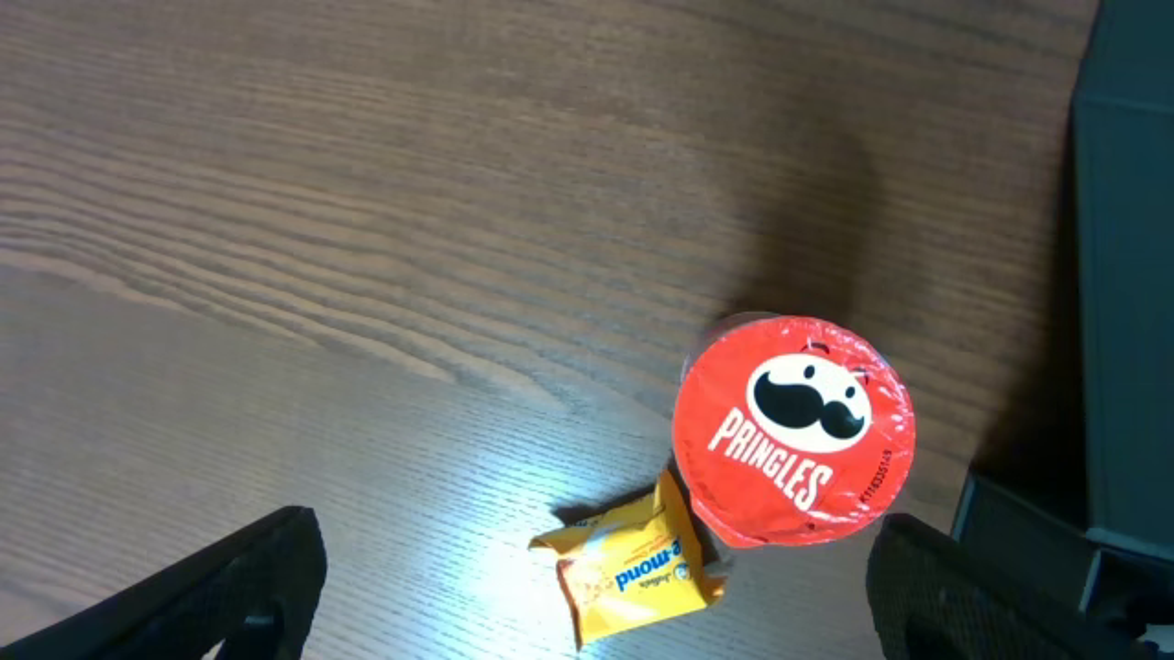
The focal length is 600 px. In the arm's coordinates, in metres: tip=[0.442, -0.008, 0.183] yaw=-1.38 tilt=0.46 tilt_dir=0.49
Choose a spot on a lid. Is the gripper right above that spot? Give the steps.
Lid: at (793, 418)
Going straight down, the gripper lands at: (648, 395)
Error right in the picture ≈ 0.049 m
Error up in the picture ≈ 0.007 m (measured in the arm's xy plane; from this camera angle, the point appears below the landing spot)
Picture right, in the arm's axes = (cos(yaw), sin(yaw)) = (cos(-1.38), sin(-1.38)) = (0.190, -0.982)
Picture up, in the arm's axes = (-sin(yaw), cos(yaw)) = (0.982, 0.190)
Move = error right × picture right + error up × picture up = 0.049 × (0.190, -0.982) + 0.007 × (0.982, 0.190) = (0.016, -0.047) m
New position = tip + move = (0.442, -0.008) + (0.016, -0.047) = (0.458, -0.055) m
Distance to move = √(0.016² + (-0.047)²) = 0.050 m
Lined up (within 0.02 m)? 0.050 ≥ 0.02, so no
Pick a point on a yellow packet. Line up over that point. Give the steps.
Yellow packet: at (633, 580)
Going straight down, the gripper lands at: (648, 395)
Error right in the picture ≈ -0.004 m
Error up in the picture ≈ -0.079 m
Picture right, in the arm's axes = (cos(yaw), sin(yaw)) = (cos(-1.38), sin(-1.38)) = (0.190, -0.982)
Picture up, in the arm's axes = (-sin(yaw), cos(yaw)) = (0.982, 0.190)
Move = error right × picture right + error up × picture up = -0.004 × (0.190, -0.982) + (-0.079) × (0.982, 0.190) = (-0.078, -0.011) m
New position = tip + move = (0.442, -0.008) + (-0.078, -0.011) = (0.364, -0.019) m
Distance to move = √((-0.078)² + (-0.011)²) = 0.079 m
Lined up before moving (within 0.02 m)? 0.079 ≥ 0.02, so no
